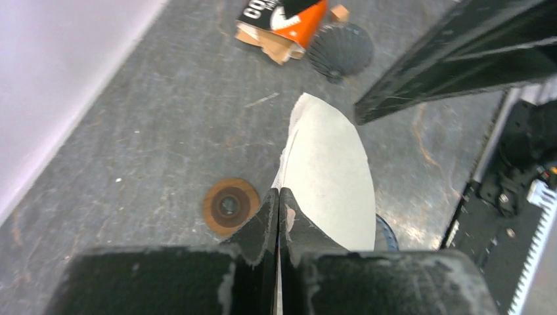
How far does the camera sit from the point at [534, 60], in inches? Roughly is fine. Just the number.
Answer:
4
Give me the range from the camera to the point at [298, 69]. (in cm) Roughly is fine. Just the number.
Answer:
56
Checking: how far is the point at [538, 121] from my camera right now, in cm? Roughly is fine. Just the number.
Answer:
39
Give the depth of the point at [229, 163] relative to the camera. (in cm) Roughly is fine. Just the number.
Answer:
52
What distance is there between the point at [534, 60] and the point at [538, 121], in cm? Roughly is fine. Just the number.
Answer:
38
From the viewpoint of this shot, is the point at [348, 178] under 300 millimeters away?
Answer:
Yes.
